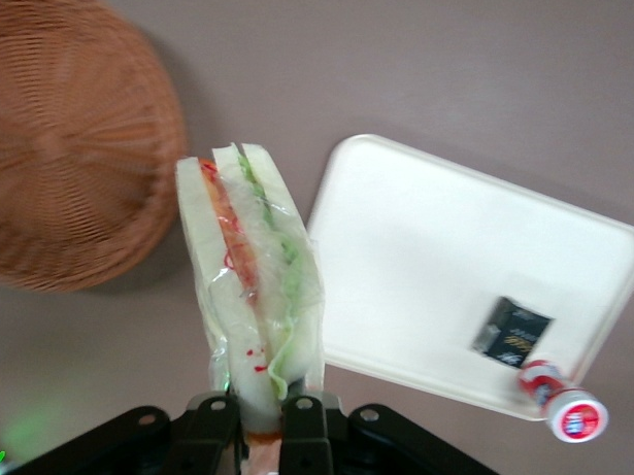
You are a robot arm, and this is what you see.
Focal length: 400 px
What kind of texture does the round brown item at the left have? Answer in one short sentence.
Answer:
It has a woven, wicker-like texture.
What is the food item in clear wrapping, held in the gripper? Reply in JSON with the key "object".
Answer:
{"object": "sandwich"}
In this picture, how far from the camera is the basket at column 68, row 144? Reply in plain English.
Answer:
Roughly 41.5 cm.
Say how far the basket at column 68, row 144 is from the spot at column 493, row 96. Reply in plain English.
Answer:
Looks like 44.5 cm.
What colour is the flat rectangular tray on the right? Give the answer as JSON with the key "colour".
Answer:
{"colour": "white"}
